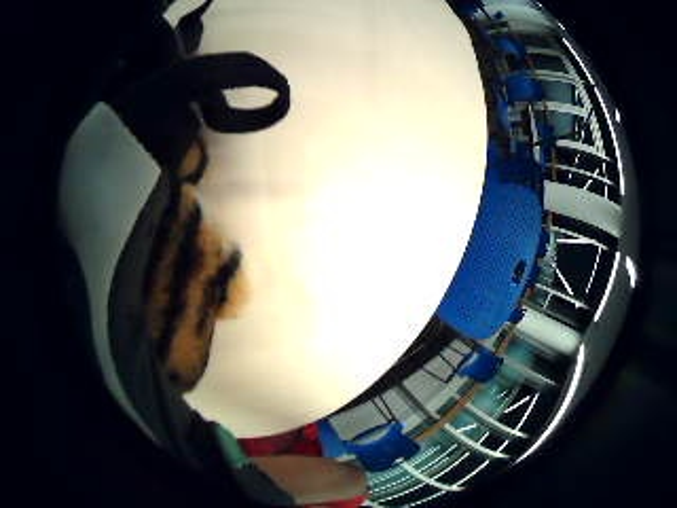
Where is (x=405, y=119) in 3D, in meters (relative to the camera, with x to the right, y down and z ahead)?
(0.029, -0.060, 0.061)

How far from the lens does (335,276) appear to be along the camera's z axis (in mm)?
68

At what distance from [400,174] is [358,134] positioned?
0.026 m

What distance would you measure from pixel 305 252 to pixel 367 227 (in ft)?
0.091

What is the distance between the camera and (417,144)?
0.217 feet

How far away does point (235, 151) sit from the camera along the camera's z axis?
0.042 metres

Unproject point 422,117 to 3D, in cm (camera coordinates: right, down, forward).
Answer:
(4.1, -6.6, 6.3)

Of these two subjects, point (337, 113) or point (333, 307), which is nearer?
point (337, 113)

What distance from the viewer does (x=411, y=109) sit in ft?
0.197

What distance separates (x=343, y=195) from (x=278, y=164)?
0.089 feet

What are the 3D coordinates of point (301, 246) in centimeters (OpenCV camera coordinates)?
(-1.6, 0.1, 6.1)

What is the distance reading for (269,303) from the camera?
6.2 centimetres

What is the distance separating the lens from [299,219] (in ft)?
0.189

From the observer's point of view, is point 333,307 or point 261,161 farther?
point 333,307

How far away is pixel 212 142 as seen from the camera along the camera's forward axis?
0.037 m

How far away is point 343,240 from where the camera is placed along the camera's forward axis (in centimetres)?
6.6

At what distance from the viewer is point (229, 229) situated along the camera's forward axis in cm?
4.9

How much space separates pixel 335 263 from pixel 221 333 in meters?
0.064

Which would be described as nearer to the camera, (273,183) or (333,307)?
(273,183)

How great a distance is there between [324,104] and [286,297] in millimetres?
80

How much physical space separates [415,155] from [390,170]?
18mm
